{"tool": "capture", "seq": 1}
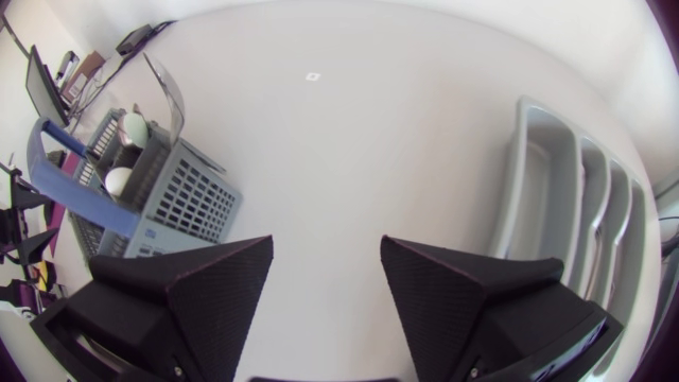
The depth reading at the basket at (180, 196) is 0.166 m.
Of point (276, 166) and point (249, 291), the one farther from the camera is point (276, 166).
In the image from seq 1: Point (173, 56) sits 0.471 m from the camera.
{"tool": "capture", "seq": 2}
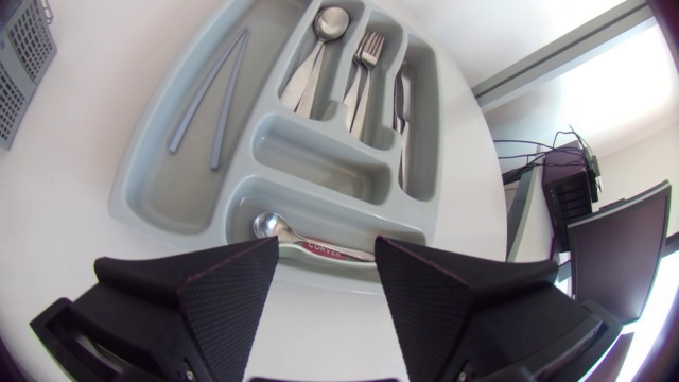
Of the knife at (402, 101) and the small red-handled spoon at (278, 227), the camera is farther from the knife.
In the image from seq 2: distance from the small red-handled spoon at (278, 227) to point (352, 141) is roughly 0.096 m
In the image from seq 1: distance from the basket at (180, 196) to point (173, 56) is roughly 0.535 m
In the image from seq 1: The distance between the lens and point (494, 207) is 0.204 m.
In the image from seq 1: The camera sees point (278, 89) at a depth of 0.322 m.
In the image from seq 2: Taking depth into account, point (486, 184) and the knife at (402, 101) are 0.241 m apart.
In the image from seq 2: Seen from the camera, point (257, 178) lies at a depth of 0.169 m.
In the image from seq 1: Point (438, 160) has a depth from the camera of 0.237 m.
